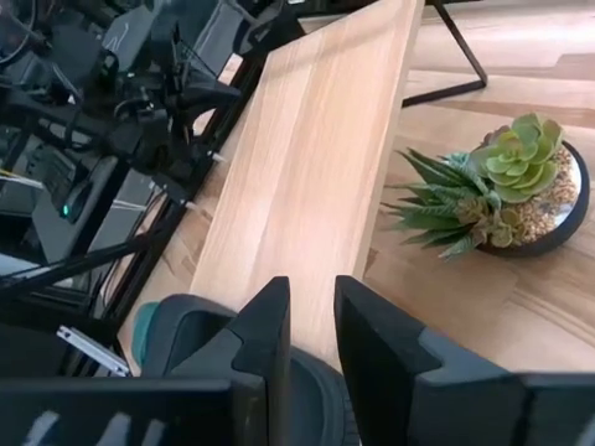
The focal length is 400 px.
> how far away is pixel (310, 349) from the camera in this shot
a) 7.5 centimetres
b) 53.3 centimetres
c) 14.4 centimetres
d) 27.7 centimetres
d
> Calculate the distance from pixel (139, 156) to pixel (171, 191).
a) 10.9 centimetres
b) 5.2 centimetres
a
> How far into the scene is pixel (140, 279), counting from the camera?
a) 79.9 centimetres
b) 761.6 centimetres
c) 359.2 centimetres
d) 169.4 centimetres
a
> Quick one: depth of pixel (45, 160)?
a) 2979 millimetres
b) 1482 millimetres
b
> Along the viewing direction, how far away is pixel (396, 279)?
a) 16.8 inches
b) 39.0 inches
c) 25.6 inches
a
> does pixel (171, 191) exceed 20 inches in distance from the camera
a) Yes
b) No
a
